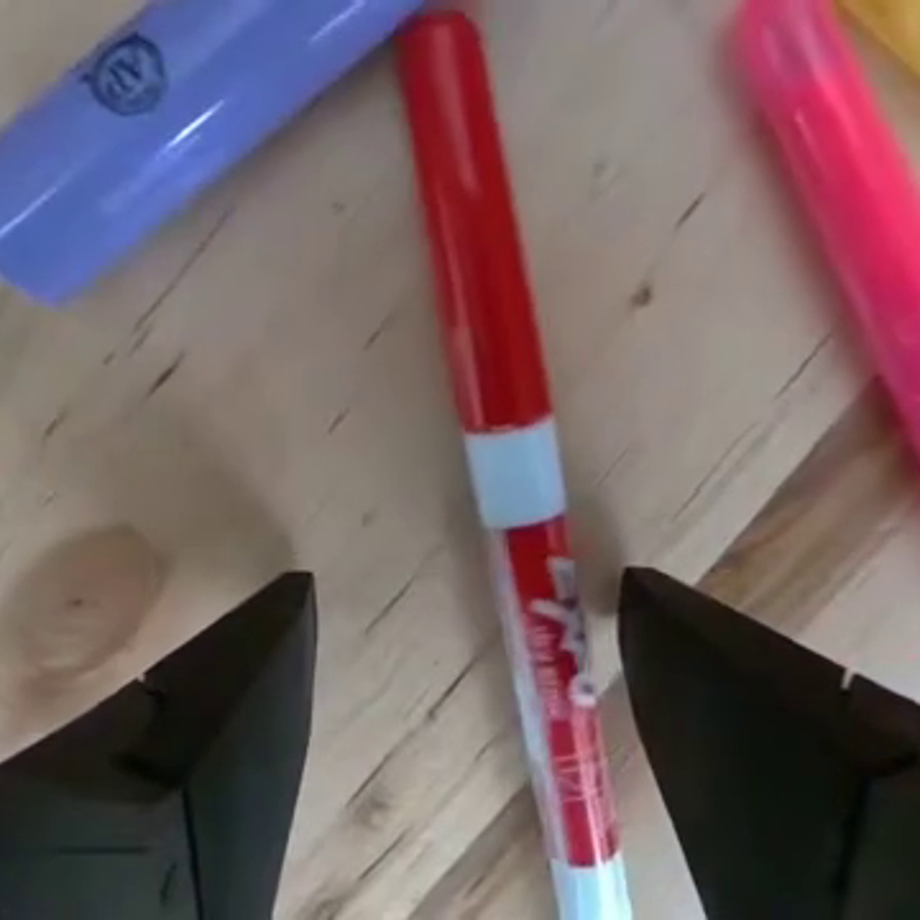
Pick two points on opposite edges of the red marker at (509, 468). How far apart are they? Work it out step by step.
Actual size: about 1.0 cm
Opposite edges: (470, 476), (558, 459)
Apparent size = sqrt((558 - 470)^2 + (476 - 459)^2) = 90 px
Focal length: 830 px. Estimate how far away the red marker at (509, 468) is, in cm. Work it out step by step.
Distance = focal length * actual size / apparent size = 830 * 1.0 / 90 = 9.2 cm
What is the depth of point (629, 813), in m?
0.110
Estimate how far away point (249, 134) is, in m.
0.082
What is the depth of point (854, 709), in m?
0.068
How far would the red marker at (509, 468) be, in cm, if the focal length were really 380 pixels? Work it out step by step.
Distance = focal length * actual size / apparent size = 380 * 1.0 / 90 = 4.2 cm
